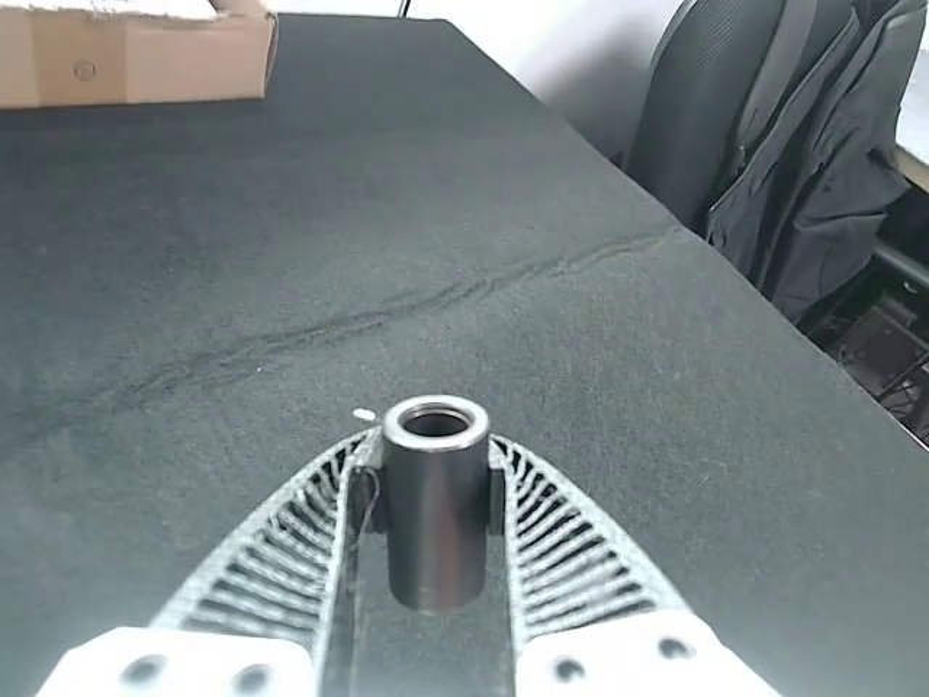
What's the span of the dark sleeve along its longest direction?
Answer:
4.1 cm
I'm about to grab the dark sleeve. How wide is it?
Answer:
2.0 cm
What depth does the camera see the dark sleeve at?
Answer:
12.0 cm
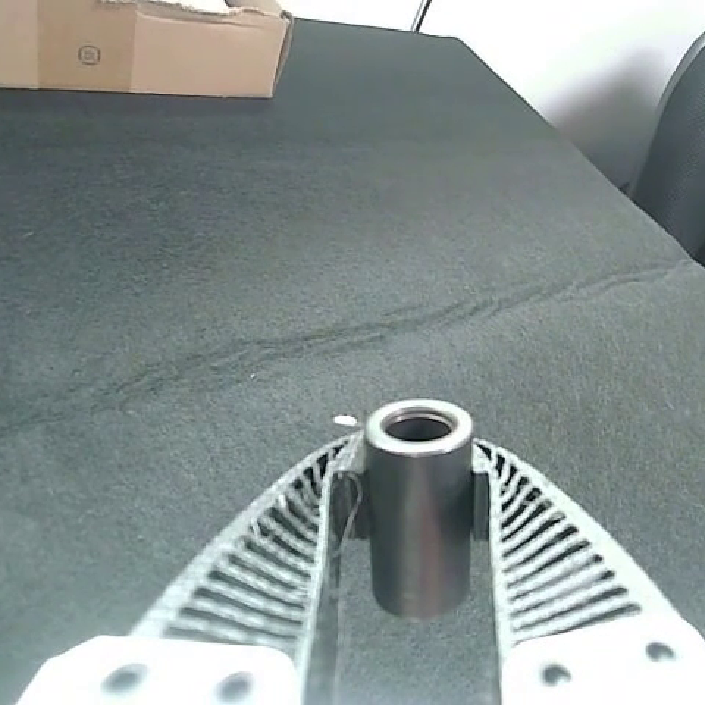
What's the span of the upright sleeve along its longest direction?
Answer:
4.1 cm
I'm about to grab the upright sleeve. How wide is it?
Answer:
2.0 cm
What depth does the camera see the upright sleeve at?
Answer:
11.9 cm
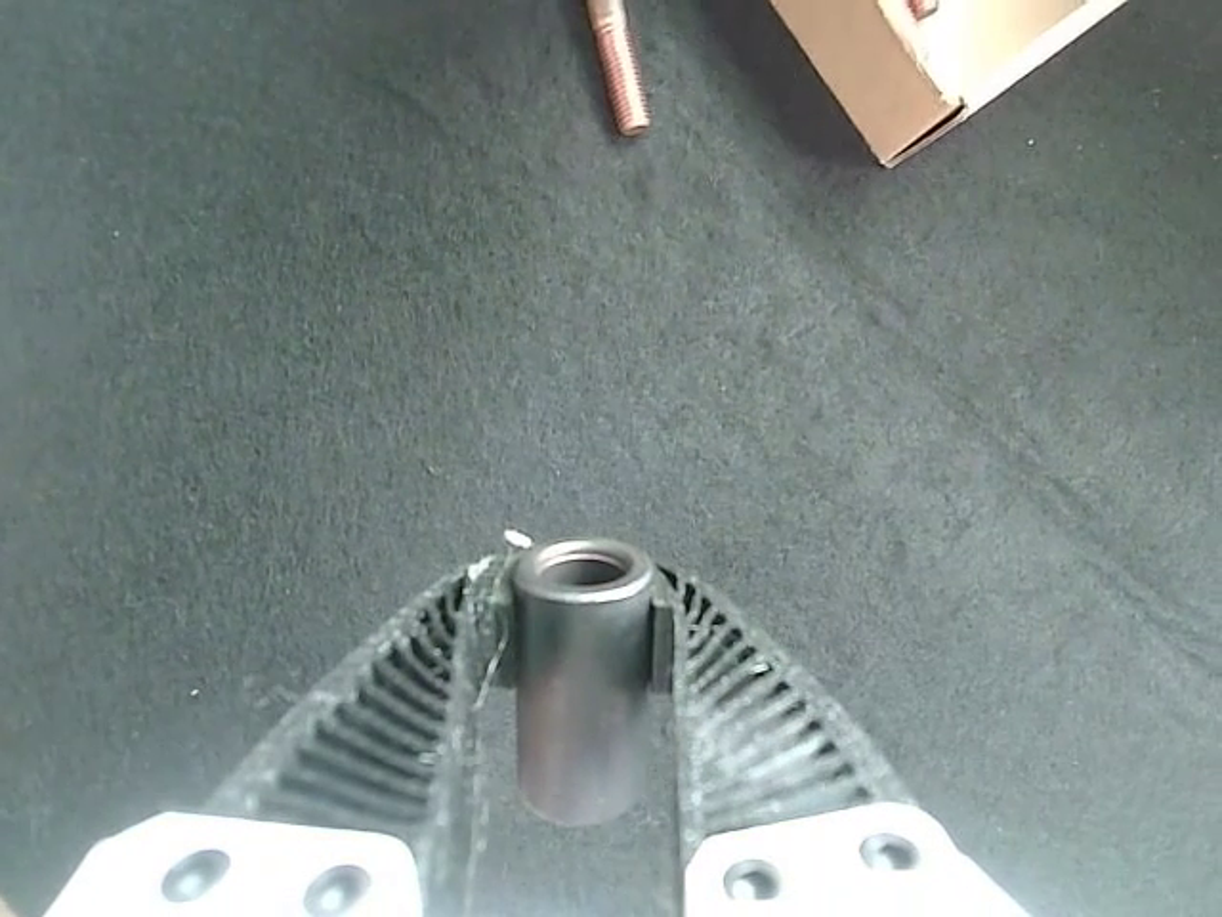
What's the span of the dark grey sleeve along its longest direction?
Answer:
4.2 cm
I'm about to grab the dark grey sleeve. How wide is it?
Answer:
1.9 cm
What depth does the camera see the dark grey sleeve at?
Answer:
12.0 cm
